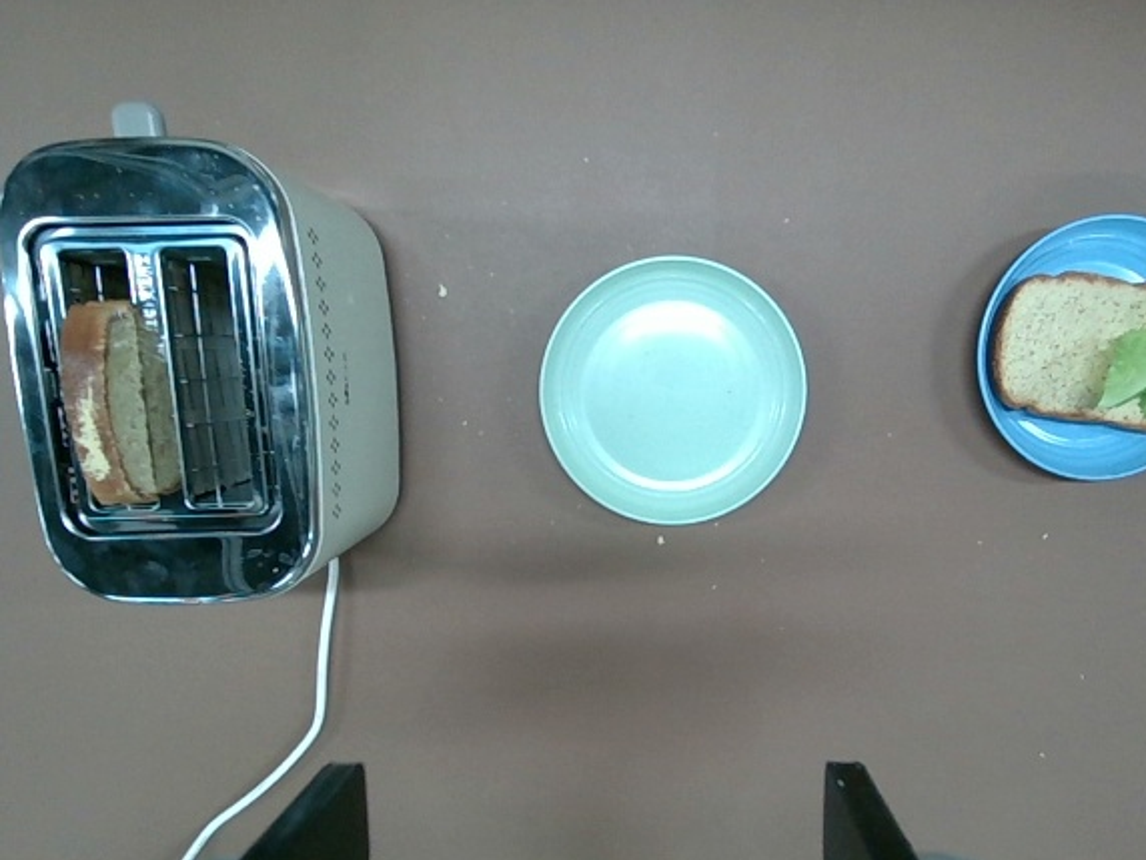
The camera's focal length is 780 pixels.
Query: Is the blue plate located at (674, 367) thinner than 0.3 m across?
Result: Yes
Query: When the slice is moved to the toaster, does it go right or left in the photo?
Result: Left
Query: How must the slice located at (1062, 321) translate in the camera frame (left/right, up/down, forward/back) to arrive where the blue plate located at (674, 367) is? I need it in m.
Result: Left: 0.292 m / down: 0.034 m / forward: 0.010 m
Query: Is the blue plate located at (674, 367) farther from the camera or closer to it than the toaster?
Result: Farther
